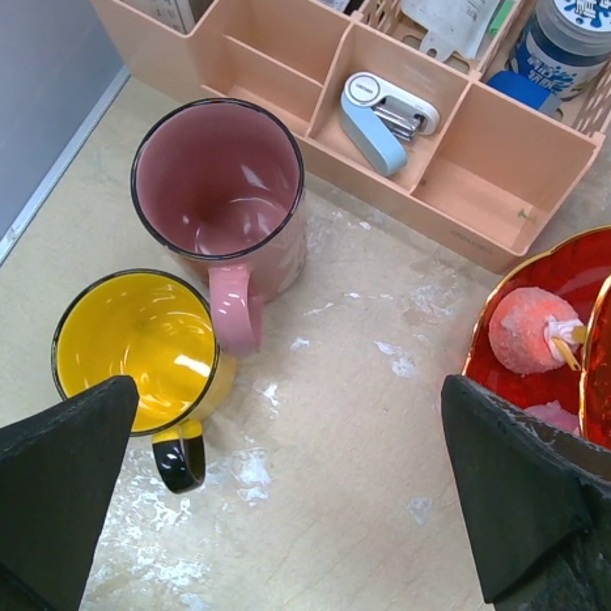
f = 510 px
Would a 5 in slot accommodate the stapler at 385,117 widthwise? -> Yep.
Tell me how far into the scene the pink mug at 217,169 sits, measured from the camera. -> The camera depth at the pink mug at 217,169 is 12.3 in.
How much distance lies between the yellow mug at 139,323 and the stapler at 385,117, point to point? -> Measured point to point, the yellow mug at 139,323 and the stapler at 385,117 are 8.3 in apart.
